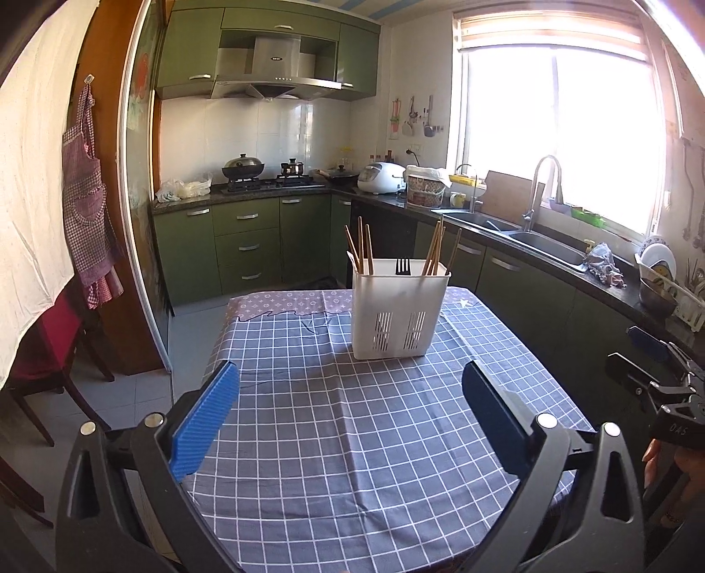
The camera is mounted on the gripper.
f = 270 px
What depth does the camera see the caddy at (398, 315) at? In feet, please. about 1.3 feet
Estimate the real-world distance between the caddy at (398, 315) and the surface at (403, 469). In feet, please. about 0.7 feet
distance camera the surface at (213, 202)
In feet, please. about 5.0 feet
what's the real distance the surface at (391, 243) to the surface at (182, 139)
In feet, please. about 5.9 feet
